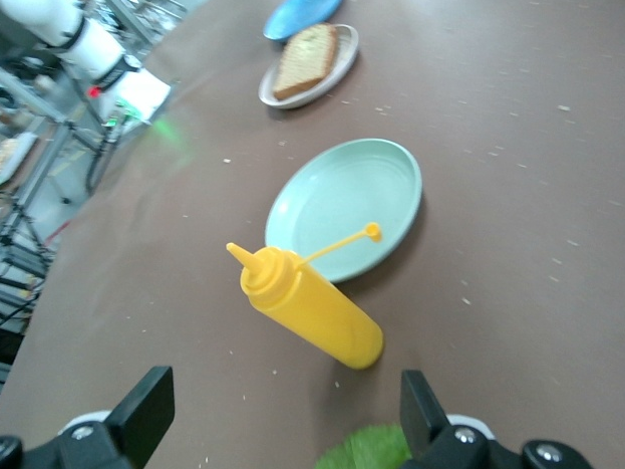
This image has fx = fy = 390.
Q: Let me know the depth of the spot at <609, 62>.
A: 38.1 cm.
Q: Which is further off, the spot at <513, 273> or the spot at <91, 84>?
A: The spot at <91, 84>.
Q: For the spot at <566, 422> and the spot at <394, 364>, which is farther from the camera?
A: The spot at <394, 364>.
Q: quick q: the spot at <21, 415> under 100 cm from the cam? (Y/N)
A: Y.
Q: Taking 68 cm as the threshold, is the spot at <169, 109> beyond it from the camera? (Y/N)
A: Y.
